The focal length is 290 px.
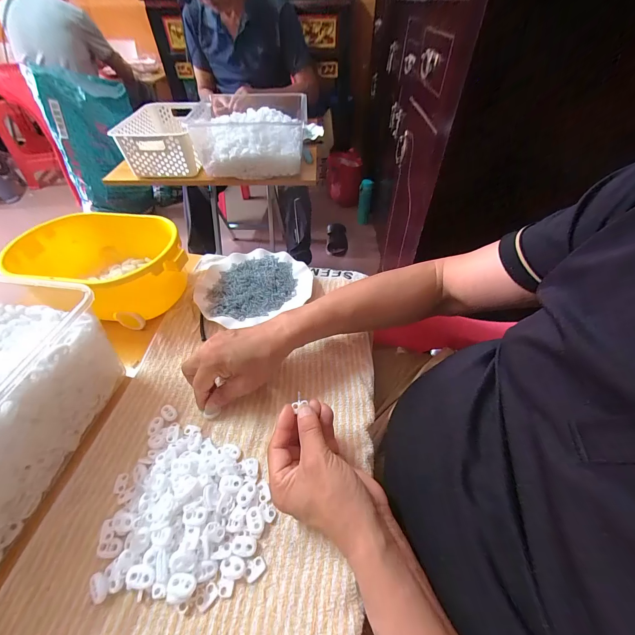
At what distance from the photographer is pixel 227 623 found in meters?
0.242

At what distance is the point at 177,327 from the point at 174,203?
5.264 ft

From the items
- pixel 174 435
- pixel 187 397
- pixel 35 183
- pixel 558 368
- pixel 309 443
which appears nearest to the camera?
pixel 558 368

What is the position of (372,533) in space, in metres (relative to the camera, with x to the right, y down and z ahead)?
(0.042, 0.165, 0.224)

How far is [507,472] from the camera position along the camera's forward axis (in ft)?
0.719

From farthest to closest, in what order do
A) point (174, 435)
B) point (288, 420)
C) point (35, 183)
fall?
point (35, 183), point (174, 435), point (288, 420)

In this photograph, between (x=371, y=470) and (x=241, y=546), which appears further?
(x=371, y=470)

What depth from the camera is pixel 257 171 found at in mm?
802

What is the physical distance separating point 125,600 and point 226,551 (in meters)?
0.088

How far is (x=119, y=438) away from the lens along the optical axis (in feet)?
1.106

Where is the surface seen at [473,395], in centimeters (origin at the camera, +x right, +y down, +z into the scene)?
(14.5, 7.3, 27.3)

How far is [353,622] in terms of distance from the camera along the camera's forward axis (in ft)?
0.788

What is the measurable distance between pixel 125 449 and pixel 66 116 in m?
1.508

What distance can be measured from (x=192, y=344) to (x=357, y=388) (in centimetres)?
24.9

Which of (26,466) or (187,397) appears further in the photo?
(187,397)

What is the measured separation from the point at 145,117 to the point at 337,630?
1.183m

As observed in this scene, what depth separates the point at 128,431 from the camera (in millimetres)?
343

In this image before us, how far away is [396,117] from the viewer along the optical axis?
1079 mm

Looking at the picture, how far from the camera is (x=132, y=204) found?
1.676m

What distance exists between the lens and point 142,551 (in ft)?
0.860

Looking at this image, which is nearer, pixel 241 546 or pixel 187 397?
pixel 241 546

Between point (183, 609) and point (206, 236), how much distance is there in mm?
1195

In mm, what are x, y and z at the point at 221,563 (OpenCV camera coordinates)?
(-86, 219, 260)
